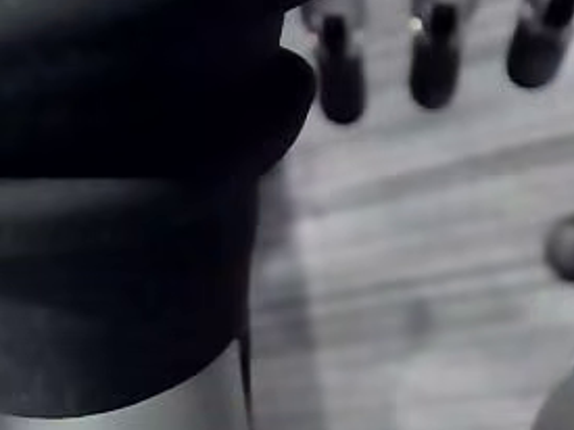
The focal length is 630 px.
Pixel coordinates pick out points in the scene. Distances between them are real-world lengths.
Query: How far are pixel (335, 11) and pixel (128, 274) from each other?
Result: About 10.5cm.
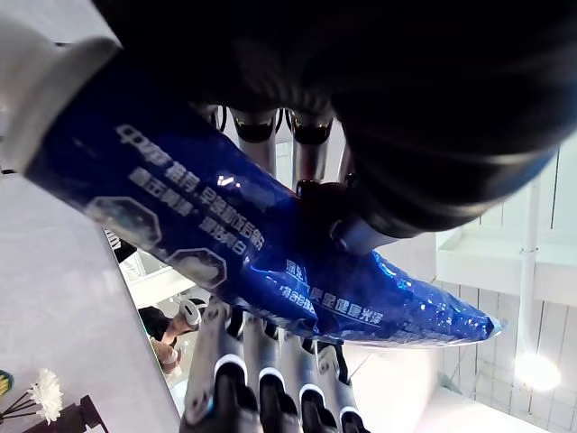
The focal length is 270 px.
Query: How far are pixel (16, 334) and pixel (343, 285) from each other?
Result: About 54.8cm.
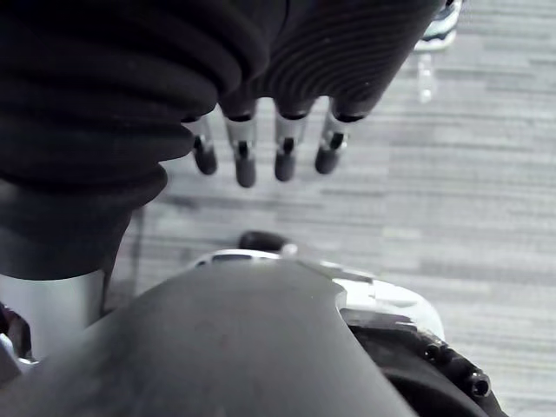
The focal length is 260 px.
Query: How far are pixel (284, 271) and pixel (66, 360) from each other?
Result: About 8.5cm.
